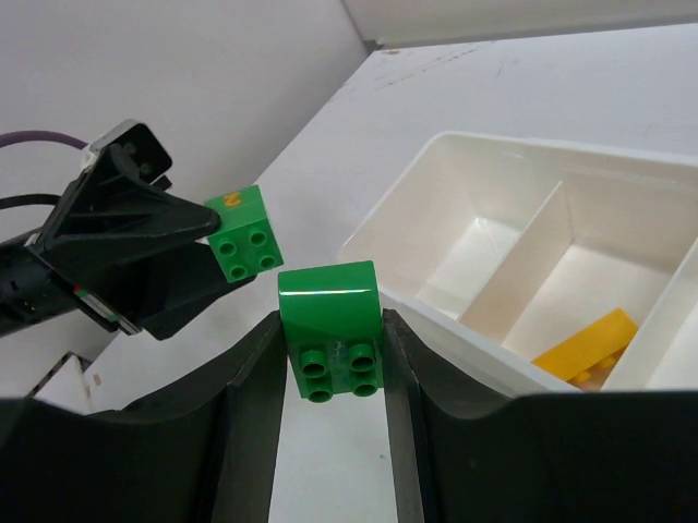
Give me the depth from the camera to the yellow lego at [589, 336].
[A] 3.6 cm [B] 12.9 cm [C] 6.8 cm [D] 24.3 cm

[D]

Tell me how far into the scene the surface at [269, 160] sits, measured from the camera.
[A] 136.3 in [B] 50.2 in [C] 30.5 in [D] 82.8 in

[C]

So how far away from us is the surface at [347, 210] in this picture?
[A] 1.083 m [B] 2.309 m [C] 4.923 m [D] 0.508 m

[D]

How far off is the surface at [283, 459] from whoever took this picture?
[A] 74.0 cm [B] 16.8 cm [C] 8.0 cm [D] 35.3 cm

[D]

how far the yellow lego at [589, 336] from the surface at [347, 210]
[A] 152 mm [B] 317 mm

[B]

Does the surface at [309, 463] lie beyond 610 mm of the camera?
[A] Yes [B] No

[B]

